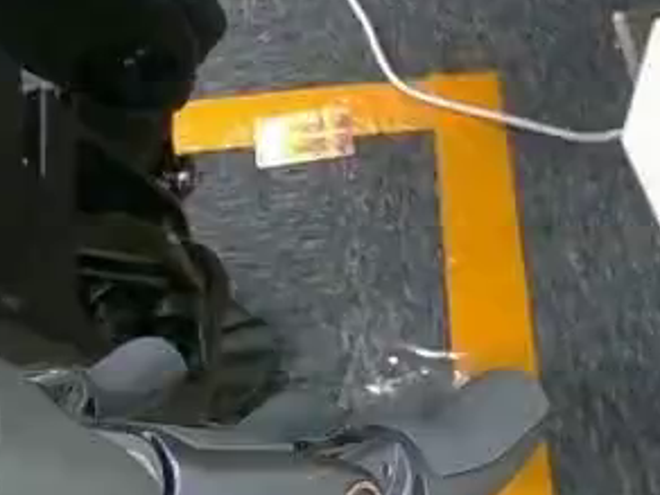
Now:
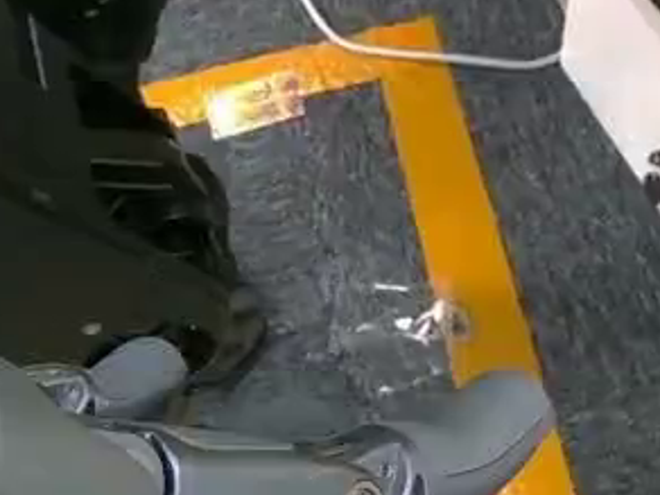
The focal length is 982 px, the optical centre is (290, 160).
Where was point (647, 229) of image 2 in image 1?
out of view
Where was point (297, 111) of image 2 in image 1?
[346, 150]
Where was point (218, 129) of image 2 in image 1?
[262, 158]
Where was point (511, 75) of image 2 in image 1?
[569, 146]
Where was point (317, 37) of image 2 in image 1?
[377, 76]
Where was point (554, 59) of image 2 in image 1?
[616, 136]
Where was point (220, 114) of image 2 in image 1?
[267, 142]
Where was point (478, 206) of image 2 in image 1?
[512, 278]
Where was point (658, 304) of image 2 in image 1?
out of view
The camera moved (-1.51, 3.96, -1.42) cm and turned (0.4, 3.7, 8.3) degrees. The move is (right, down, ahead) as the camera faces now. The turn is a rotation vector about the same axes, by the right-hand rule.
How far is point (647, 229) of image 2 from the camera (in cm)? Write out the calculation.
Match in image 1: out of view, so can't triangulate
Depth by eye ~ 78.8 cm
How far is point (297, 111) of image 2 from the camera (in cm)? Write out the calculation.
Match in image 1: (346, 150)
Lens distortion: small
Without the rotation = (346, 150) rotated by (-0.4, -3.7, -8.3) degrees = (281, 153)
Parallax in y = 153 - 111 = 42 px
Pixels from centre = 153 - 160 = -7 px
Depth = (focal length * move down - pixels from centre * move ahead) / parallax = (982 * 3.96 - (-7) * (-1.42)) / 42 = (3888.72 - 9.94) / 42 = 3878.78 / 42 = 92.4 cm
